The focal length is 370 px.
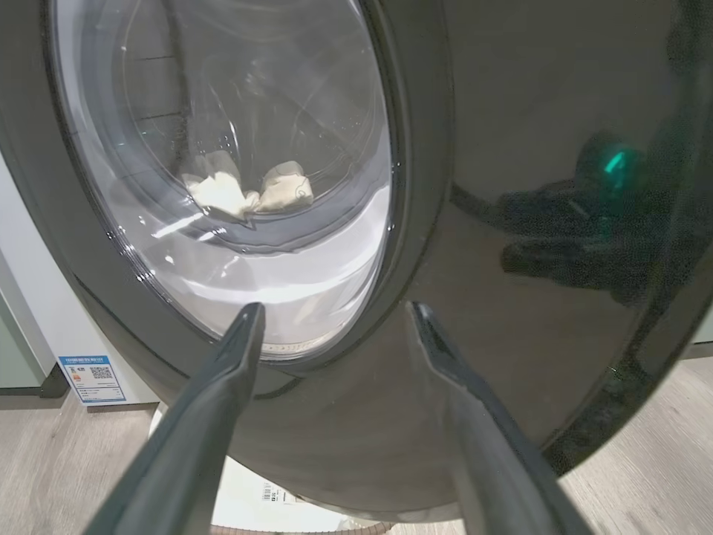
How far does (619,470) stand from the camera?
625 millimetres

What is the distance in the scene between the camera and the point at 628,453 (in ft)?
2.153

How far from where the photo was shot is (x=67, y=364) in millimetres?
508

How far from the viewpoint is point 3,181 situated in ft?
1.124

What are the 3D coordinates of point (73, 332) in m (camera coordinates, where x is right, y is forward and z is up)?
(-0.388, 0.469, -0.090)

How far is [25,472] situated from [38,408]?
4.81 inches

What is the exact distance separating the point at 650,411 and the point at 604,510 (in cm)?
28.0

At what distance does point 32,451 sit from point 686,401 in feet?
4.068

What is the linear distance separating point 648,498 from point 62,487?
91.4 cm

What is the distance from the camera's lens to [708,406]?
0.773m

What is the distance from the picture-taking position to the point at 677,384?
31.96 inches

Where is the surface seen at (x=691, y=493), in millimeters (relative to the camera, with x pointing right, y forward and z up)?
(556, 604, -375)

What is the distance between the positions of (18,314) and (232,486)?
0.378 meters

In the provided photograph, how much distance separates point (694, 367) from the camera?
87.0 cm

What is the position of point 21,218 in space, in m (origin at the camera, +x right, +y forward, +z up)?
(-0.368, 0.366, 0.053)

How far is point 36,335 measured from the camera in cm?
47.9

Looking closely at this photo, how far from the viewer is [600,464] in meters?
0.629

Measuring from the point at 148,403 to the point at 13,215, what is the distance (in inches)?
15.79
